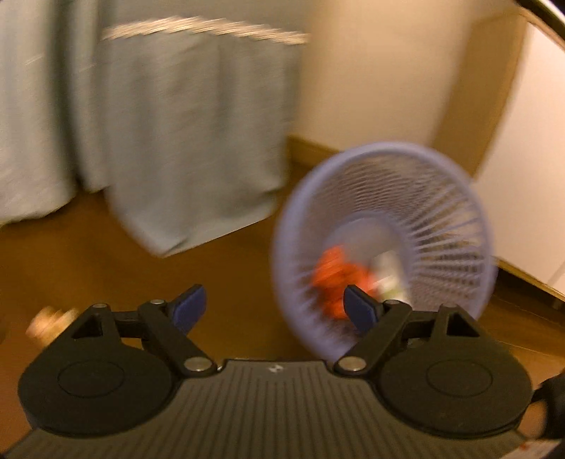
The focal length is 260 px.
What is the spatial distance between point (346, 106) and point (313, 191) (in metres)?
0.464

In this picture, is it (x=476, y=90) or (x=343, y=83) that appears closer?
(x=476, y=90)

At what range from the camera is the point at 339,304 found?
27.5 centimetres

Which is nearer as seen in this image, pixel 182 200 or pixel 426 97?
pixel 182 200

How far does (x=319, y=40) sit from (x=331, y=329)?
2.107 ft

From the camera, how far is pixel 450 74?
1.490 feet

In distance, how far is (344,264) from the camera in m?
0.296

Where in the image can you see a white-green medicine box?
[388, 272]

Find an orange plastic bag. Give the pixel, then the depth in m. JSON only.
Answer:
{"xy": [332, 275], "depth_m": 0.281}

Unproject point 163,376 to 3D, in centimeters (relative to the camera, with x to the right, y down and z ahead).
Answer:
(-2.8, 3.6, 5.3)

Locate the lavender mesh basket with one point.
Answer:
(455, 226)

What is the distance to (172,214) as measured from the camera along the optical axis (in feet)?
1.308

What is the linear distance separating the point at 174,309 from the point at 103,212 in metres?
0.508

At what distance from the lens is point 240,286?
0.413 meters

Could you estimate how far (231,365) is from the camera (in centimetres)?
6.1

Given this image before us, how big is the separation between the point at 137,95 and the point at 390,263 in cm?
43.7

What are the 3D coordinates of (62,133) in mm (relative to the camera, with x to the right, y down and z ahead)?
(-426, -189, 363)

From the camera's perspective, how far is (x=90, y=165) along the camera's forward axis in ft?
1.403

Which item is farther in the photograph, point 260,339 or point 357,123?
point 357,123

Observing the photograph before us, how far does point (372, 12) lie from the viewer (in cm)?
44.1
